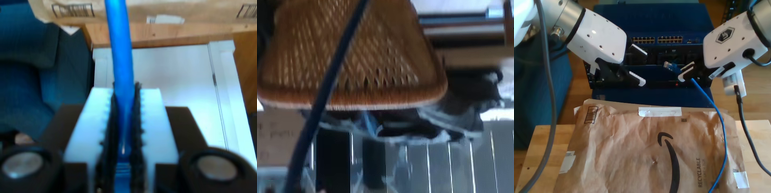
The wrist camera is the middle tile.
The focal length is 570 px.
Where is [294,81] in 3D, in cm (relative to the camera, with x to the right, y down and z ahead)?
(-22.6, -3.8, 141.1)

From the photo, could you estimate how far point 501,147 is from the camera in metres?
3.024

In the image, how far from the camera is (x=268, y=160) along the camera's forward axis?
239.9 centimetres

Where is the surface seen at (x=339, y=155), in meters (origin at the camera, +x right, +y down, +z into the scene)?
(-0.197, 0.255, 2.446)

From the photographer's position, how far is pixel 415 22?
1623mm

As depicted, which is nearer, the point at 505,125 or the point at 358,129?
the point at 358,129

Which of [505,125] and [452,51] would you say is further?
[505,125]

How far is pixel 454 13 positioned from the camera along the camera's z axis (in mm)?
2450

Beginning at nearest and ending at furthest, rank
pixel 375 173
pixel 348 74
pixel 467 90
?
pixel 348 74
pixel 467 90
pixel 375 173

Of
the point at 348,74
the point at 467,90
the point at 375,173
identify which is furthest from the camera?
the point at 375,173

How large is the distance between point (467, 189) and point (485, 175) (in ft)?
0.386

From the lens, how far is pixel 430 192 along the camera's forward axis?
9.720ft

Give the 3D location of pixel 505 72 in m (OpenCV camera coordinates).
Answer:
(0.413, -0.080, 2.062)

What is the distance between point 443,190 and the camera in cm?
297.2

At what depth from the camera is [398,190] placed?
2.950 metres

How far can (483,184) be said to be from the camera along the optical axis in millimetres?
2994

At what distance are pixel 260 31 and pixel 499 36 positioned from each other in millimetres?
1046

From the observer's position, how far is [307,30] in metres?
1.484

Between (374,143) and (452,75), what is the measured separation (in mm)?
831

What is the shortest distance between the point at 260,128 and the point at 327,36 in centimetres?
106.5

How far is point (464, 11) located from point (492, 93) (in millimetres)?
577

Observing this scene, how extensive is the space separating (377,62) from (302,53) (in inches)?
7.57

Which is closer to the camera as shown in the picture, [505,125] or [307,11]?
[307,11]
